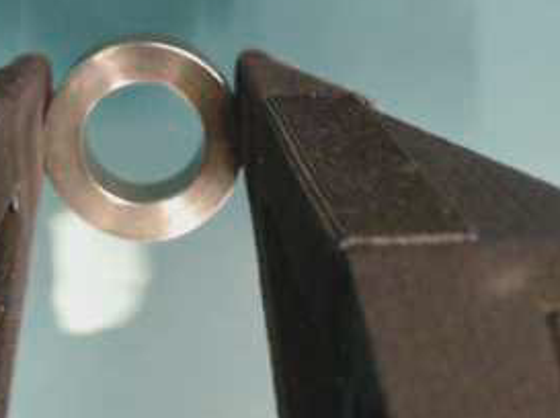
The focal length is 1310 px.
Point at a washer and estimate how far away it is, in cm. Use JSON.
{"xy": [144, 212], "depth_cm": 16.1}
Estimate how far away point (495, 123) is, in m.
0.166
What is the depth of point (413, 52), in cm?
16.5
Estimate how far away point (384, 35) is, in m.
0.165
